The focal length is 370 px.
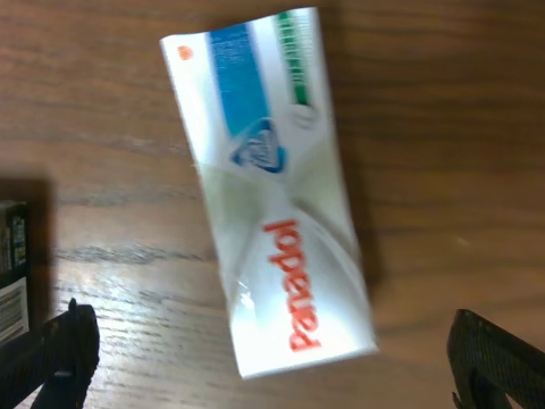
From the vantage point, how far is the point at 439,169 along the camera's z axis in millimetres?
150

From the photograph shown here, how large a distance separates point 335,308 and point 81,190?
0.367 ft

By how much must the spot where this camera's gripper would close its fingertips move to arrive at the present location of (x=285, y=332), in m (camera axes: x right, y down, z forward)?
(0.005, 0.010, 0.033)

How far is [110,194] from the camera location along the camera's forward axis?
0.498ft

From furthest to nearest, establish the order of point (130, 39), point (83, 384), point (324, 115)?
point (130, 39)
point (324, 115)
point (83, 384)

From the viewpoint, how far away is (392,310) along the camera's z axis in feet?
0.518

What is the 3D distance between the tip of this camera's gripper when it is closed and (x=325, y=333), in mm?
40

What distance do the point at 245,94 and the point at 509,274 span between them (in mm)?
133

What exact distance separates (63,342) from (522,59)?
182 millimetres

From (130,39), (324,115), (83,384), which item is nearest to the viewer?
(83,384)

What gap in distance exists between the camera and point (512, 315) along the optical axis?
15.8 cm

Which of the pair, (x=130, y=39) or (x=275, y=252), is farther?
(x=130, y=39)

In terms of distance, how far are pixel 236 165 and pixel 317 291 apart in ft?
0.166

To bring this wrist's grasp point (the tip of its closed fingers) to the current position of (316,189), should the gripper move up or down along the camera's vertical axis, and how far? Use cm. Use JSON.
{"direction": "up", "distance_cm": 4.0}

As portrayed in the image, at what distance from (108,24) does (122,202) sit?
7.1 centimetres

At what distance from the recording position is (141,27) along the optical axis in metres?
0.143

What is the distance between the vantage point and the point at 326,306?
0.417ft

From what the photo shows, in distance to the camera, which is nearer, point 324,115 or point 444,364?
point 324,115

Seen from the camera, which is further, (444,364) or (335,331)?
(444,364)

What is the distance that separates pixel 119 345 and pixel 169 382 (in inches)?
1.07

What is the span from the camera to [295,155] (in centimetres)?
12.1

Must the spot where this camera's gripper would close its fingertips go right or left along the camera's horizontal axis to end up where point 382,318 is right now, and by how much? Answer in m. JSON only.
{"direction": "right", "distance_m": 0.047}

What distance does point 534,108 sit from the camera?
0.147 metres

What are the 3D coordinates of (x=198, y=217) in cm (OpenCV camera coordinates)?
(-3.1, 0.5, 15.3)

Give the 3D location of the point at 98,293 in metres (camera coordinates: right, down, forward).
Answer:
(-0.075, 0.038, 0.157)

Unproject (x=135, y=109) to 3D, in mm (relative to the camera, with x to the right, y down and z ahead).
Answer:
(-55, -38, 147)

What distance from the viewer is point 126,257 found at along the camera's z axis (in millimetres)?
155
